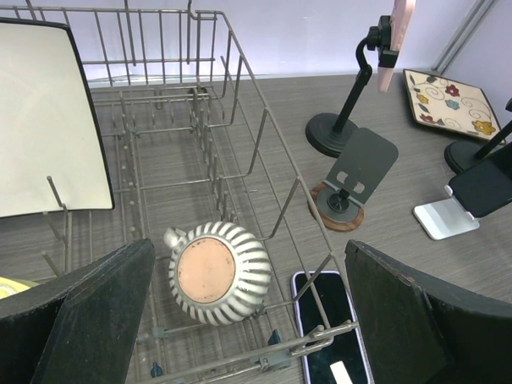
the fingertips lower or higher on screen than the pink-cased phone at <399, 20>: Lower.
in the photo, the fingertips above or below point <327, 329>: Above.
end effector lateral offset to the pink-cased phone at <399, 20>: 18.8 cm to the right.
